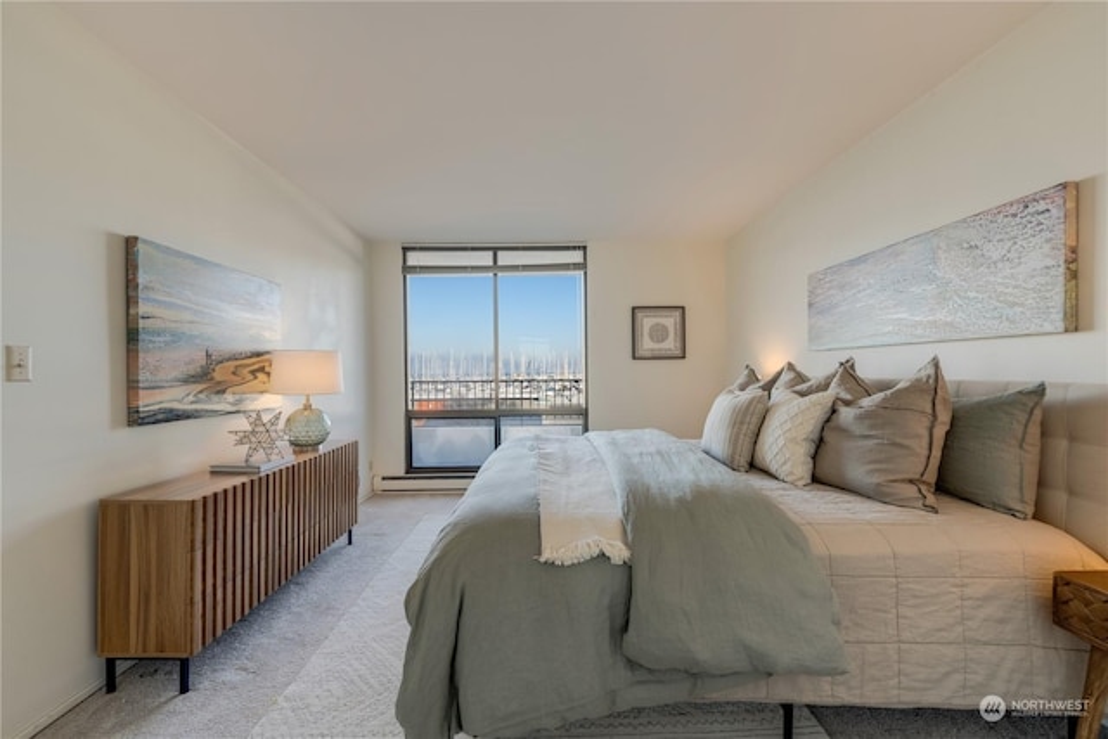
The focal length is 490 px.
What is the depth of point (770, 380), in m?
3.021
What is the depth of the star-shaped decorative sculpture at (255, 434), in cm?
252.0
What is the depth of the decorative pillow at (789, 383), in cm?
278.5
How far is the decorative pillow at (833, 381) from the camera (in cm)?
224.4
